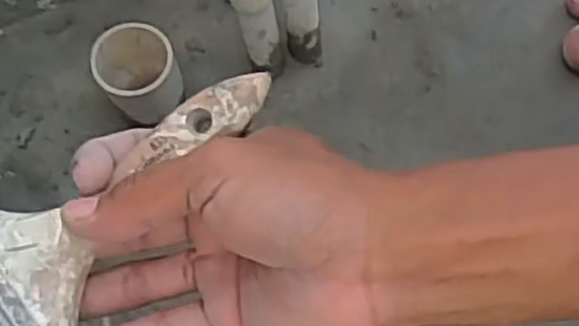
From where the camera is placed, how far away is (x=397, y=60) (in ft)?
1.663

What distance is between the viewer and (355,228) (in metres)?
0.260

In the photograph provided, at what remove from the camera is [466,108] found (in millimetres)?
487

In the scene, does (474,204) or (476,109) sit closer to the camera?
(474,204)

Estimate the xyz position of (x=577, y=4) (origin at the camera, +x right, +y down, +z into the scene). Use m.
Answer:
(0.197, -0.107, 0.500)

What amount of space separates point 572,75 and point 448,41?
0.086 m

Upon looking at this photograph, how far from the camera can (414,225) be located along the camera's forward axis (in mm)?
265

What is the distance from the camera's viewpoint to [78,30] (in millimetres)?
509

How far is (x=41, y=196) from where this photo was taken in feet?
1.569

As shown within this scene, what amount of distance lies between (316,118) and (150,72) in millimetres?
111

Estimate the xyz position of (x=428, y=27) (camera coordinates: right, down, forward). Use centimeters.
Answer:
(9.7, -9.2, 51.2)

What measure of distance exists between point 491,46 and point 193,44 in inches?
7.96

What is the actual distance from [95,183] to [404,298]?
0.128 metres

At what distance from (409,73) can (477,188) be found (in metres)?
0.236

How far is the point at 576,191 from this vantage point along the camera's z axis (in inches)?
10.93

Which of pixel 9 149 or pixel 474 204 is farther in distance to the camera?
pixel 9 149

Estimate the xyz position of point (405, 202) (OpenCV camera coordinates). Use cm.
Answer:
(4.3, 1.5, 27.0)

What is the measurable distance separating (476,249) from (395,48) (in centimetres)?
26.3

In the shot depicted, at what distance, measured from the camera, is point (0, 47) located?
1.659ft

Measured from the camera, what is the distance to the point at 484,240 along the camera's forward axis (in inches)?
10.66
